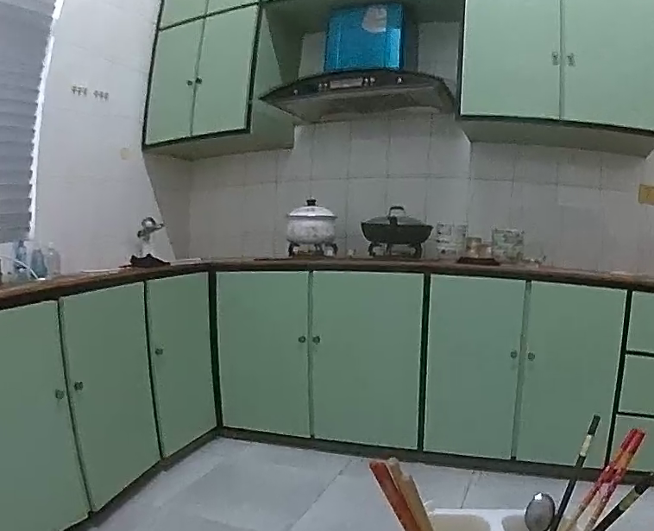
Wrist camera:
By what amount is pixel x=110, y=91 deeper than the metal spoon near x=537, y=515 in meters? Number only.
1.92

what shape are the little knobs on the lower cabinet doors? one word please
round

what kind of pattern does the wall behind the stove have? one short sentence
it has a grid of pale tiles with thin lines between them.

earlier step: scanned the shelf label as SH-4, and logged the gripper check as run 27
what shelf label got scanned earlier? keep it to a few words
shelf label SH-4

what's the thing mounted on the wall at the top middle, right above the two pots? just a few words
a range hood

